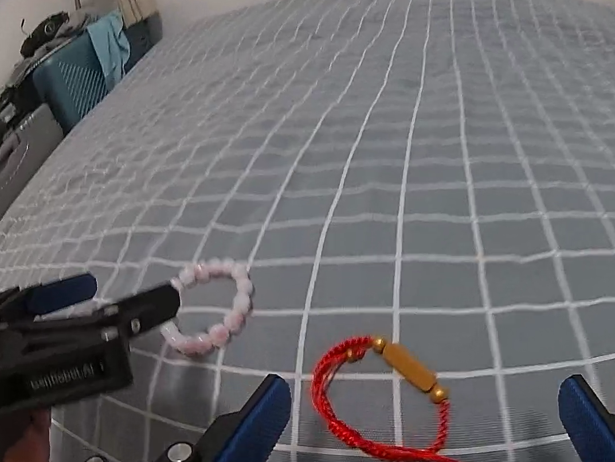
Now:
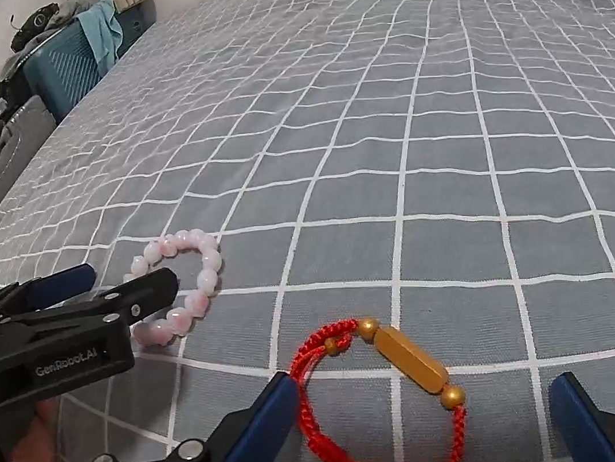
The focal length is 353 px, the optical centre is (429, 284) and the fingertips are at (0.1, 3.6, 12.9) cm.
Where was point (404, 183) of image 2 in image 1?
[402, 226]
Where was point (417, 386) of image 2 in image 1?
[413, 385]
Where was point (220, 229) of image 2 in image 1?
[249, 260]
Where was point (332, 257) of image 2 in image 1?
[346, 287]
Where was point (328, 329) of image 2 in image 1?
[347, 343]
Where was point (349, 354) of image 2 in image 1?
[363, 362]
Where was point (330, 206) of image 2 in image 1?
[342, 244]
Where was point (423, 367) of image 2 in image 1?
[418, 372]
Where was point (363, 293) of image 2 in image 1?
[371, 317]
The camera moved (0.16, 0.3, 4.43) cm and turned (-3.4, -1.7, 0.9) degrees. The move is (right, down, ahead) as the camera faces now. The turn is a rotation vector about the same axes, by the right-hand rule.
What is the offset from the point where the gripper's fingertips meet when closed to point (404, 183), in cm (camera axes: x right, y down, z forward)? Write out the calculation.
In image 1: (402, 226)
Lens distortion: too large to triangulate
Estimated depth ≈ 17.9 cm
Right of the camera = (x − centre x) × depth / focal length = (404 − 429) × 17.9 / 353 = -1.3 cm
Down from the camera = (y − centre y) × depth / focal length = (183 − 284) × 17.9 / 353 = -5.1 cm
Offset = (right, down, depth) − fingertips = (-1.3, -5.1, 17.9) − (0.1, 3.6, 12.9) = (-1.4, -8.7, 5.0) cm
If I closed now, would that point be between the fingertips? no
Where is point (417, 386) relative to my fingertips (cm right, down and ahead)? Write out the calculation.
In image 1: (413, 385)
Lens distortion: too large to triangulate
Estimated depth ≈ 11.7 cm
Right of the camera = (x − centre x) × depth / focal length = (417 − 429) × 11.7 / 353 = -0.4 cm
Down from the camera = (y − centre y) × depth / focal length = (386 − 284) × 11.7 / 353 = 3.4 cm
Offset = (right, down, depth) − fingertips = (-0.4, 3.4, 11.7) − (0.1, 3.6, 12.9) = (-0.5, -0.2, -1.2) cm
If I closed now, would that point be between the fingertips? yes
